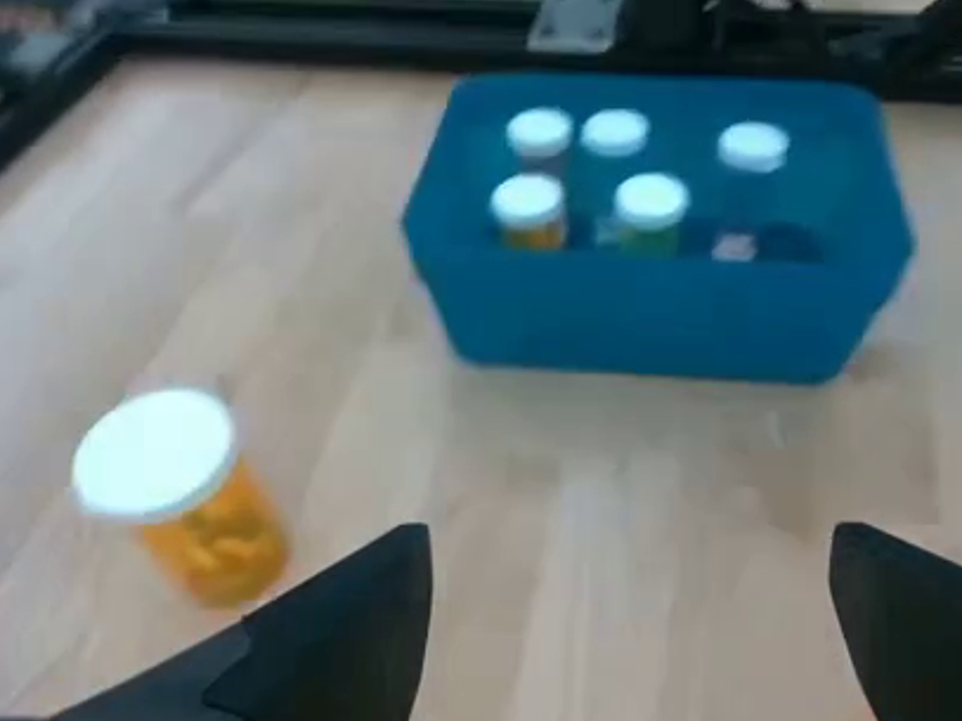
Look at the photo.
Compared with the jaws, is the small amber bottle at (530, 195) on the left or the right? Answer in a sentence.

I'm going with left.

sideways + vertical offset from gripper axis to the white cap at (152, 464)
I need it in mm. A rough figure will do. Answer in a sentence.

The alignment correction needed for the white cap at (152, 464) in the tool frame is 128 millimetres left and 28 millimetres down.

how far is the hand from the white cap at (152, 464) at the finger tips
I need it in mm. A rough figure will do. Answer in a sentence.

The fingertips are 166 millimetres from the white cap at (152, 464).

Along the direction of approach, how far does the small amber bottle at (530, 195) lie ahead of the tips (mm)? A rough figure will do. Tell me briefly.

Roughly 209 millimetres.

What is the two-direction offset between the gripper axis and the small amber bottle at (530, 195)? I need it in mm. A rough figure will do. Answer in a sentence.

The alignment correction needed for the small amber bottle at (530, 195) in gripper coordinates is 25 millimetres left and 39 millimetres up.

